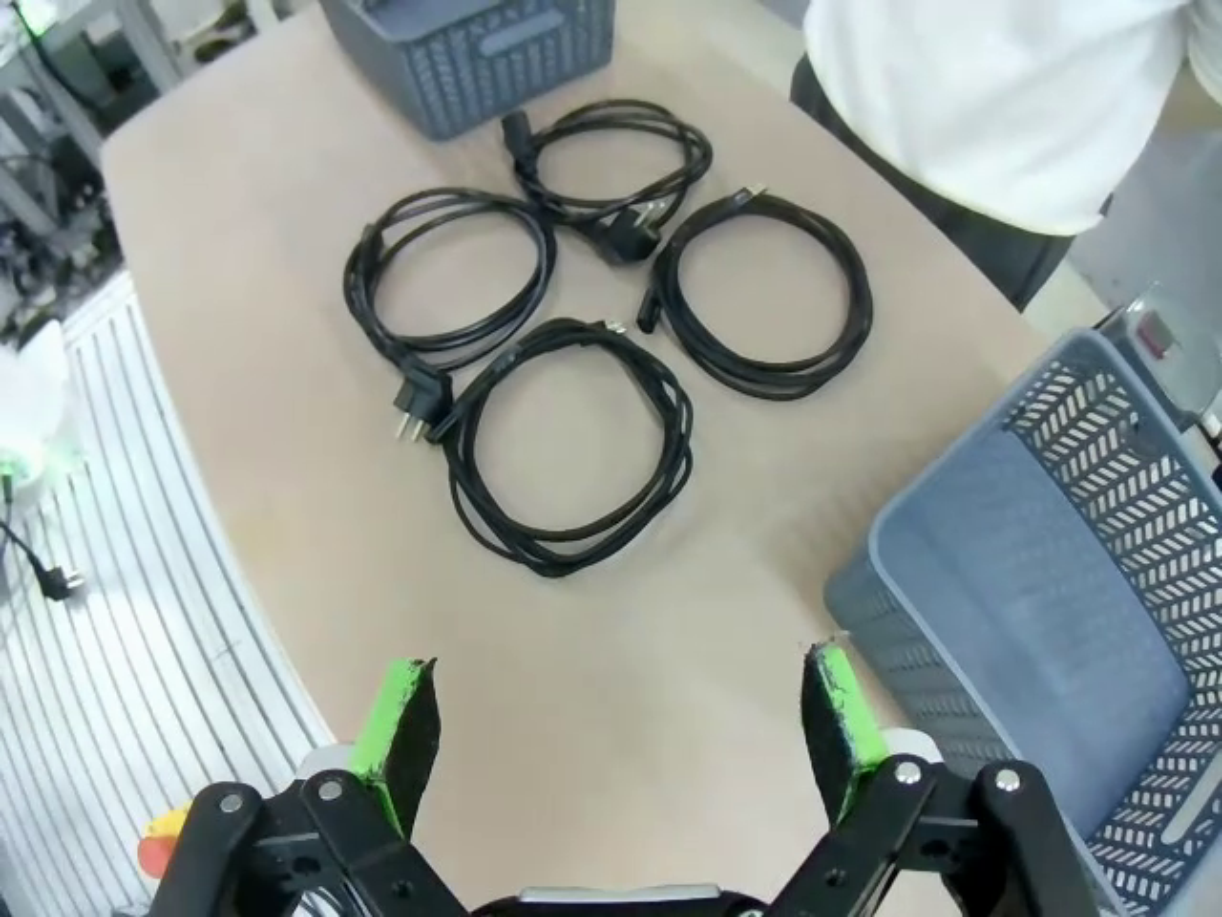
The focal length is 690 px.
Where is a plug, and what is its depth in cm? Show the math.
Location: (426, 396)
Edges: (397, 396), (449, 410)
Size in pixels = √((449 − 397)² + (410 − 396)²) = 54 px
True size ≈ 3.6 cm
Distance from the camera = focal length × true size / size in pixels = 690 × 3.6 / 54 = 46.0 cm
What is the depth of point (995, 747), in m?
0.285
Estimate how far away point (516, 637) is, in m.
0.419
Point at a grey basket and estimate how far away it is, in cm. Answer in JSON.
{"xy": [1028, 597], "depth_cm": 41.3}
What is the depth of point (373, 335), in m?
0.473
